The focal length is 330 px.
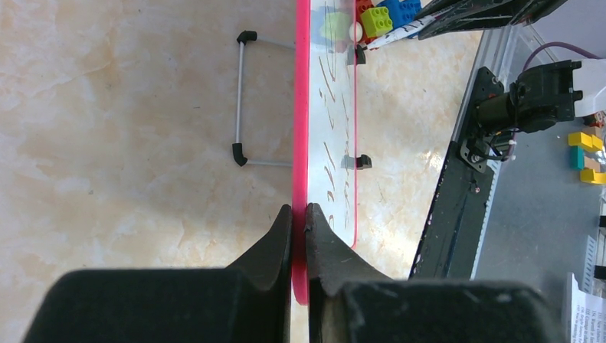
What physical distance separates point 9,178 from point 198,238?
16.4 centimetres

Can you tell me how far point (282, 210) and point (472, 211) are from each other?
51.2 cm

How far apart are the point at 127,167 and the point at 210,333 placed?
322 millimetres

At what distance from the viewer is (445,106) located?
0.555 meters

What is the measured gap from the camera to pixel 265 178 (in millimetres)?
379

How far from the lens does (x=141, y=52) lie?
0.327m

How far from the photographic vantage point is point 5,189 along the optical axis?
0.870 ft

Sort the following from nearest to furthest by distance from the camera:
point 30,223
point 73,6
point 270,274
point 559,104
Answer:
1. point 270,274
2. point 30,223
3. point 73,6
4. point 559,104

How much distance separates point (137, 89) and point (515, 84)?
526 mm

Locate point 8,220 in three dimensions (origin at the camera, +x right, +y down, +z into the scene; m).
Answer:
(-0.239, 0.040, 0.264)

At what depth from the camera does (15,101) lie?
0.901 ft

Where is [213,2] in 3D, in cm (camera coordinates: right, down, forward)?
(-10.2, -19.1, 37.0)

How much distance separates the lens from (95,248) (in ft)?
0.955

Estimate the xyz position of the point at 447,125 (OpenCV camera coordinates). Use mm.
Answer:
(240, -77, 551)

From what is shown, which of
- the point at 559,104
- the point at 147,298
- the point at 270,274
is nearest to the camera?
the point at 147,298

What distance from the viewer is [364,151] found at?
45.7cm

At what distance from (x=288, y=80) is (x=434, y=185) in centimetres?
28.3

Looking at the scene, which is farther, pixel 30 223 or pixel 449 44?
pixel 449 44

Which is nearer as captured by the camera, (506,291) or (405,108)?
(506,291)

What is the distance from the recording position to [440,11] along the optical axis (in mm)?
298

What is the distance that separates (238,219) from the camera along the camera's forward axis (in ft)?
1.176

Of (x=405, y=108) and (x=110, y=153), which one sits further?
(x=405, y=108)

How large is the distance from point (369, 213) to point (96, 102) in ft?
1.116
